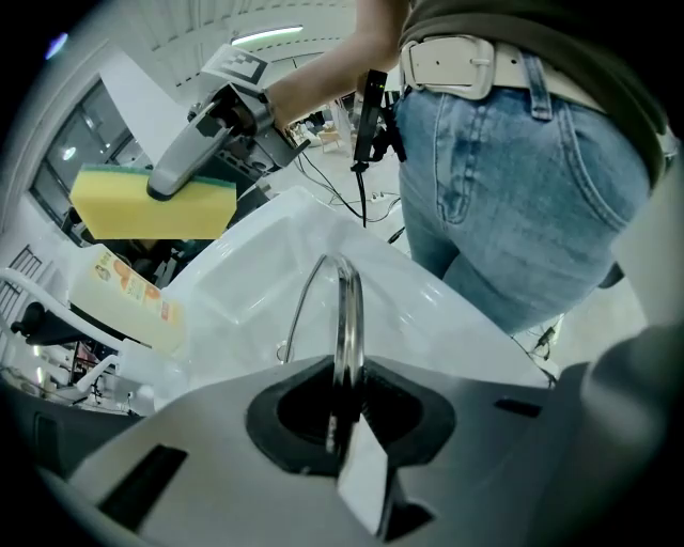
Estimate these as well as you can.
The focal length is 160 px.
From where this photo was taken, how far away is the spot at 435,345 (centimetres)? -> 16.1
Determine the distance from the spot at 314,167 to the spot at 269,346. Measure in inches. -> 102.7
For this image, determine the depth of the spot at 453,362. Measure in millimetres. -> 145
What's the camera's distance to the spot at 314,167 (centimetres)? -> 219.7
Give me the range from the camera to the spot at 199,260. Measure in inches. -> 12.4
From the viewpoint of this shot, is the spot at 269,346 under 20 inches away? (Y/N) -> Y
